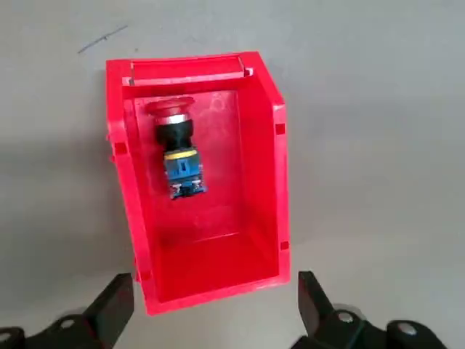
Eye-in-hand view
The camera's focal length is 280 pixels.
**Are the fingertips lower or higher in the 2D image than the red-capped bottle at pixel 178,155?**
In the 2D image, the fingertips appear lower than the red-capped bottle at pixel 178,155.

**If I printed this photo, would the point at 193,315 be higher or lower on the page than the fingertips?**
In the photo, the point at 193,315 appears lower than the fingertips.

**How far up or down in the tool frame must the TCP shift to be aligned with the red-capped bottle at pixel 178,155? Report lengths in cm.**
It's 6.3 cm up.

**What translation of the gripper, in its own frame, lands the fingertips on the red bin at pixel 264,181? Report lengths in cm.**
It's 3.2 cm right, 4.3 cm up and 6.5 cm forward in the gripper's frame.

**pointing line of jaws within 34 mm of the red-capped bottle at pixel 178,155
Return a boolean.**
false

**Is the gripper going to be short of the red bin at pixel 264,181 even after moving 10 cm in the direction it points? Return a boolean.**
false

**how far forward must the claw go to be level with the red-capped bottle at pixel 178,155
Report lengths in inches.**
2.8 in ahead.

